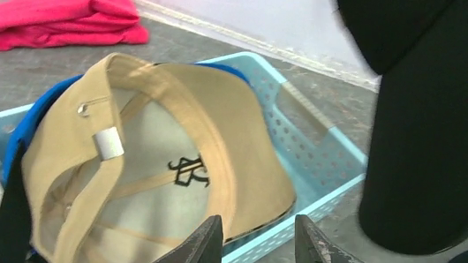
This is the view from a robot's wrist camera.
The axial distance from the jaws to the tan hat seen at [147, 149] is 6.4 inches.
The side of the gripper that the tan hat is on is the left.
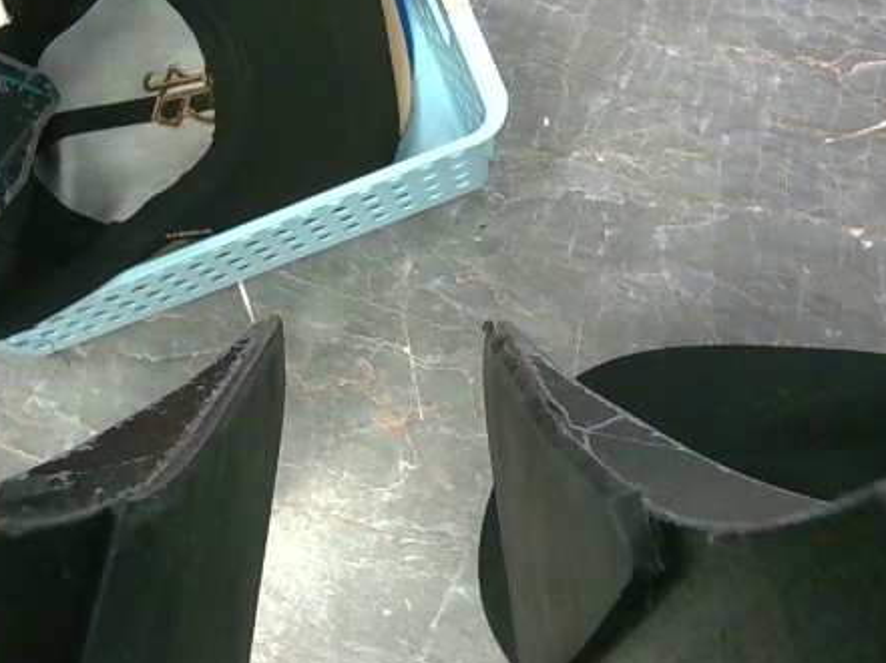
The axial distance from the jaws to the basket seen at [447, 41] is 9.7 inches.
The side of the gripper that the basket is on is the right.
